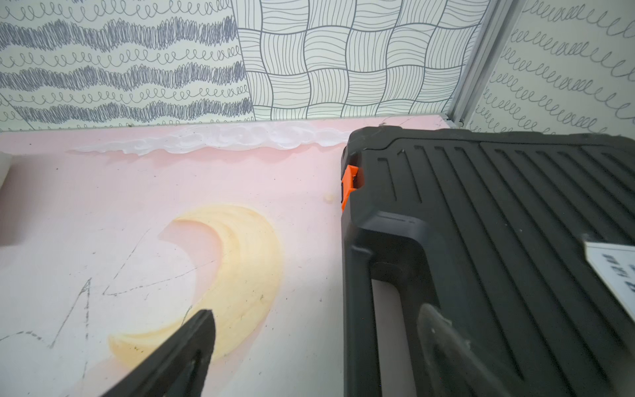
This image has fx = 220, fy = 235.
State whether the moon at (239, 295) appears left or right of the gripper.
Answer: left
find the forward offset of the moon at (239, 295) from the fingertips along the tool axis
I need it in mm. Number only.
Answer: 71
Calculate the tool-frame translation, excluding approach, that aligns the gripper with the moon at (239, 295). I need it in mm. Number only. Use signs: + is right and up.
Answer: -66, -70
